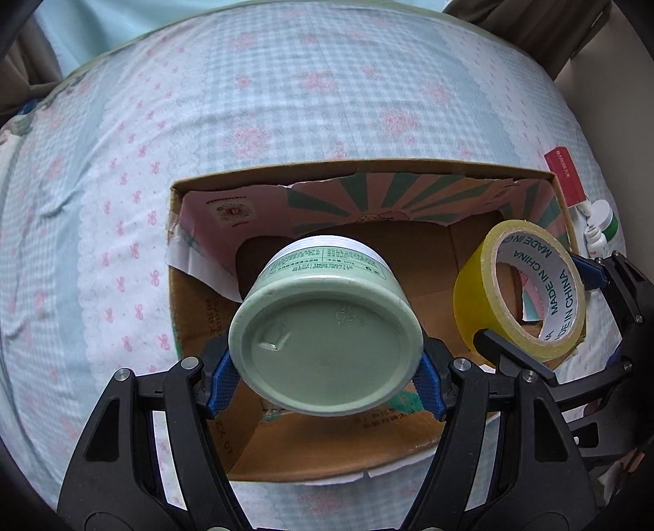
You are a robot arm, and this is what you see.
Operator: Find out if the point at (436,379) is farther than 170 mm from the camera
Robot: no
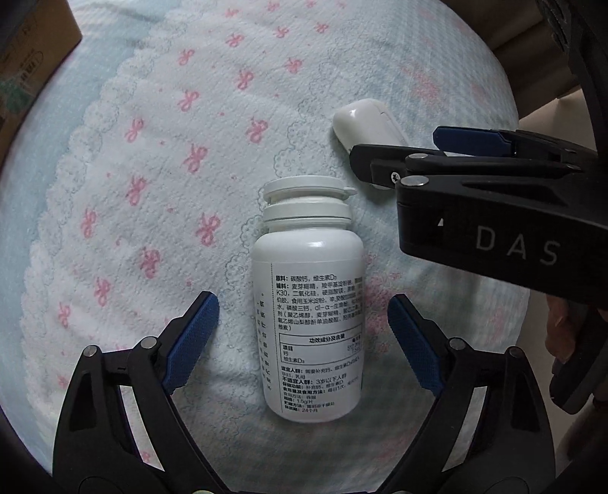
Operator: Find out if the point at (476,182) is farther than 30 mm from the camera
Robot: yes
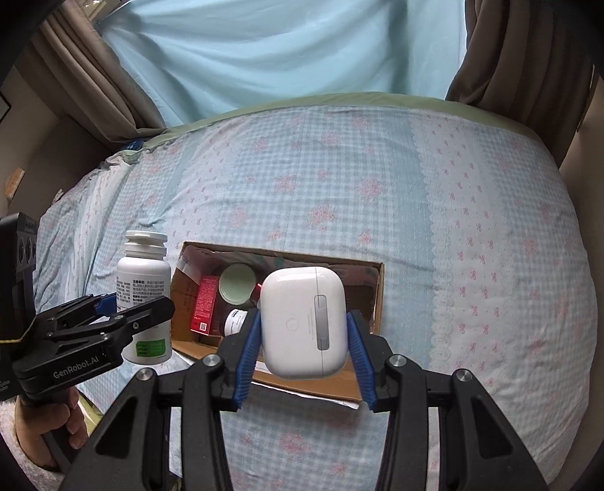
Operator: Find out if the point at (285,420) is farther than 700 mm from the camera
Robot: no
